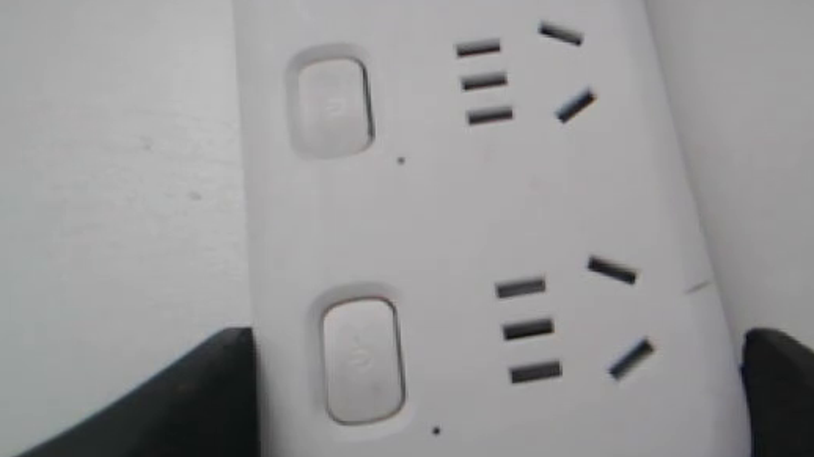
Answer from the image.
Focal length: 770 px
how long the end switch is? 0.017m.
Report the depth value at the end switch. 0.109m.
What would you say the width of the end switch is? 0.011m.
